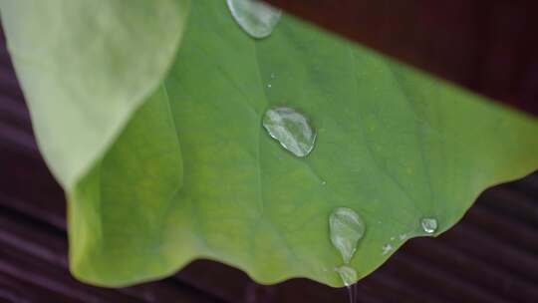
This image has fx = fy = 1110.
Q1. Give the depth of the small water bead at pixel (346, 231) relative to the camera. (in centimetres) Tell me briefly.
A1. Approximately 23.7 cm.

Q2. When you look at this picture and think about how far things are from the camera, which would you say is nearer, the spot at (392, 21) or the spot at (462, 137)? Tell me briefly.
A2. Should be the spot at (392, 21).

Q3. Depth reading at the spot at (138, 136)? (in centimetres) Tell me briefly.
A3. Around 23.2 cm.

